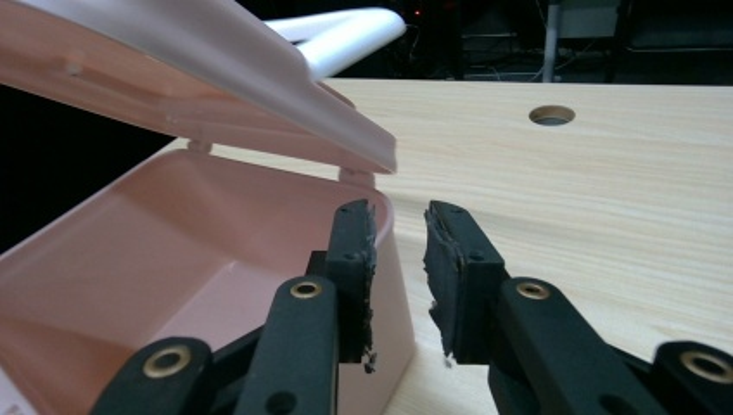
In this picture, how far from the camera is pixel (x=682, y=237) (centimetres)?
around 28 cm
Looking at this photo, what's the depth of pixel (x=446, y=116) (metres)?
around 0.49 m
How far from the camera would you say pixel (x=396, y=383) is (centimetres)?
around 24 cm
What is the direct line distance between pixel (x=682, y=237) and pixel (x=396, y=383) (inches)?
around 9 in
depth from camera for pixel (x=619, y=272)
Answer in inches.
around 11 in
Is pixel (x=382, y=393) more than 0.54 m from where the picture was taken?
no
